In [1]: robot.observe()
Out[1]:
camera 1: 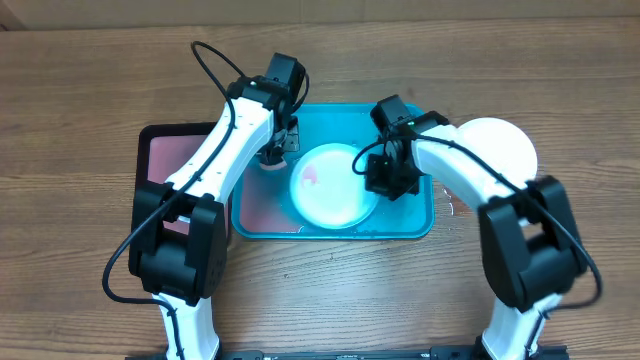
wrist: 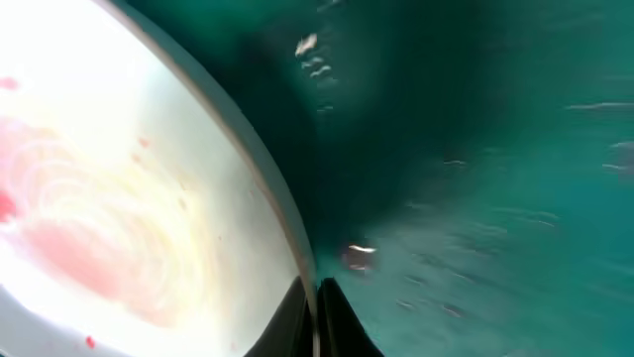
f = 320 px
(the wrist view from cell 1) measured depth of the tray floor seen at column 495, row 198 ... 8.8 centimetres
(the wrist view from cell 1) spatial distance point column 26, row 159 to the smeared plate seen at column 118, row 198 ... 4.0 centimetres
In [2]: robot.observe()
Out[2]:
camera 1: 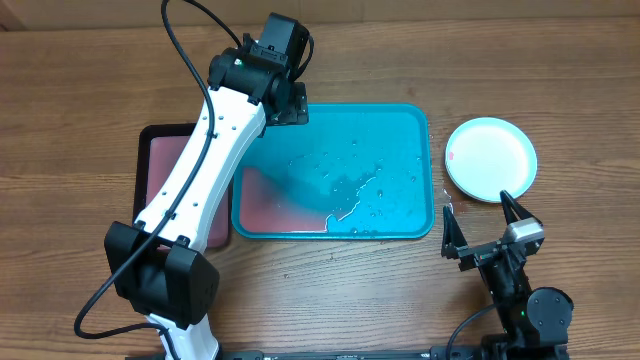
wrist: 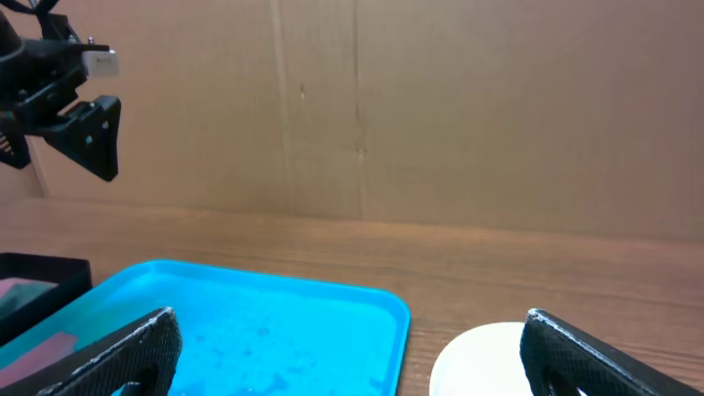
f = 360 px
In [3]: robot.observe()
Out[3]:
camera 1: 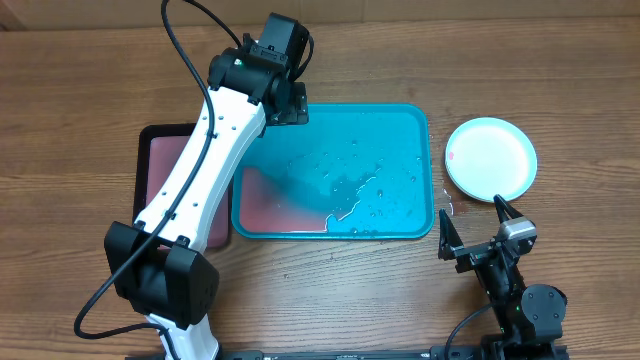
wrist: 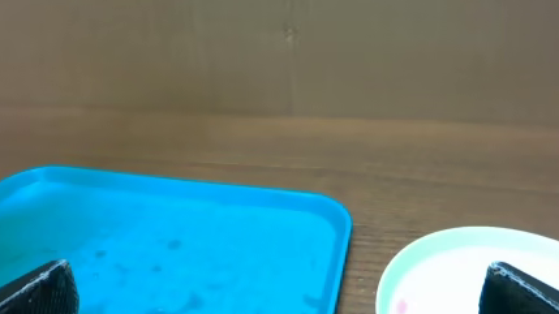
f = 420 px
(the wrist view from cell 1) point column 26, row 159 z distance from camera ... 11.5 centimetres
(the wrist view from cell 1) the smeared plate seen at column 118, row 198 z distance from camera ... 10.9 centimetres
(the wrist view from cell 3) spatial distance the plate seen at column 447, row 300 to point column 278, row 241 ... 14.6 centimetres
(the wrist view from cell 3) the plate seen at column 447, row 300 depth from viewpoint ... 30.7 centimetres
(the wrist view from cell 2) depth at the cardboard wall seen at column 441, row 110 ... 56.3 centimetres
